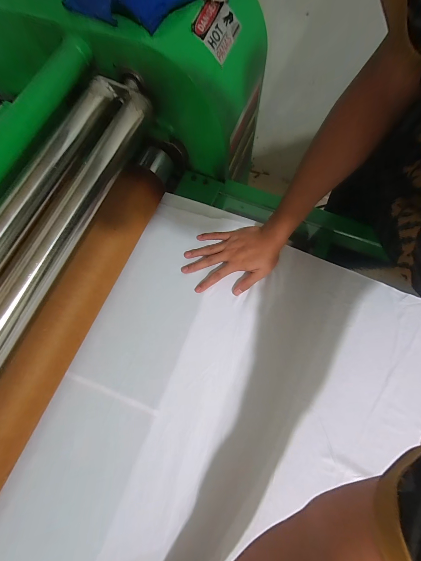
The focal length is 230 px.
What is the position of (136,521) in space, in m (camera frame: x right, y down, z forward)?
(-0.122, 0.399, 0.379)

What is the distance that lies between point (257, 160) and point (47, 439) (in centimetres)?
151.7

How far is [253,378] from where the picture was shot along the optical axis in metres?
0.451

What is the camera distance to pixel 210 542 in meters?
0.371

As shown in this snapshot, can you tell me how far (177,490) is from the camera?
1.289ft

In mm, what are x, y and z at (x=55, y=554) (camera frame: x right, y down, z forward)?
(-241, 427, 357)

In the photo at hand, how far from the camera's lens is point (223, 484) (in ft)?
1.292

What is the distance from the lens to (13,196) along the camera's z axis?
1.165 feet

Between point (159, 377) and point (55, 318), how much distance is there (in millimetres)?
215

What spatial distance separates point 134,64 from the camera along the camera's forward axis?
383mm

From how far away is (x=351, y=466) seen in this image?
0.387 m

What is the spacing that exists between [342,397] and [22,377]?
555mm

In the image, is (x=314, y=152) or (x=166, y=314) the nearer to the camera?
(x=314, y=152)

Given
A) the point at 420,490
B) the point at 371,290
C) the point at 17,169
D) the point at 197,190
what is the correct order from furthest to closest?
the point at 197,190, the point at 371,290, the point at 17,169, the point at 420,490

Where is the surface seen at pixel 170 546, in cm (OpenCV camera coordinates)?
(-6.4, 43.5, 37.3)

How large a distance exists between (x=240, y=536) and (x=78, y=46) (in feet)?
2.714

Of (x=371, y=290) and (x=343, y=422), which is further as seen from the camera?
(x=371, y=290)

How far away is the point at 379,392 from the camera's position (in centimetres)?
42.4

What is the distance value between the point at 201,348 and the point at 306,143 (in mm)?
1377

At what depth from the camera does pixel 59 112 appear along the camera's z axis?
14.48 inches

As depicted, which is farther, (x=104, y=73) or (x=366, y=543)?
(x=104, y=73)

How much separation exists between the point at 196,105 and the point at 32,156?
12.48 inches

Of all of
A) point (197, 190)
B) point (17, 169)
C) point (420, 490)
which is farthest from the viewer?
point (197, 190)
